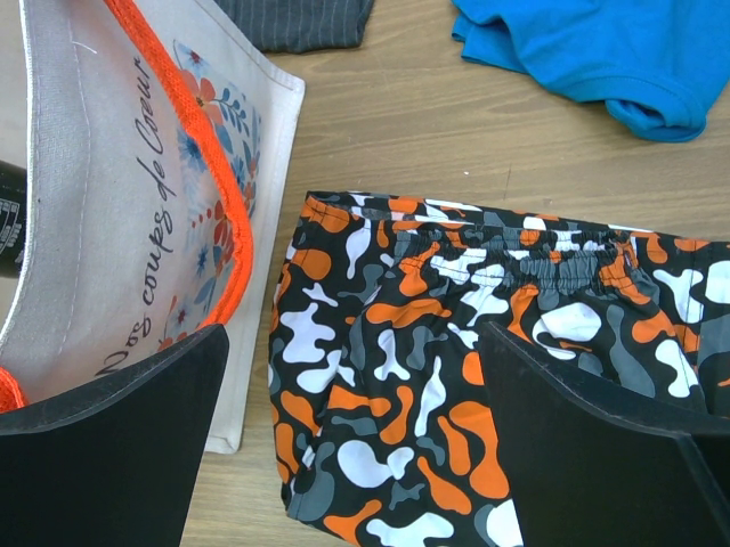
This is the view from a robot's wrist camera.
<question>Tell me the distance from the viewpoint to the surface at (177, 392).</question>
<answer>approximately 4.4 in</answer>
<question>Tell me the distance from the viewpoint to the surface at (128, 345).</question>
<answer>approximately 8.2 in</answer>
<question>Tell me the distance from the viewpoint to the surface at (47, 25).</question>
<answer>approximately 6.5 in</answer>
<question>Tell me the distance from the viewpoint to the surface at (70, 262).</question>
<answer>approximately 6.7 in</answer>
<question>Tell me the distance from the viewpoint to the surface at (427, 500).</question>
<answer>approximately 12.3 in</answer>
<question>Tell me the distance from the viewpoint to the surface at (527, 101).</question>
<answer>approximately 14.4 in</answer>
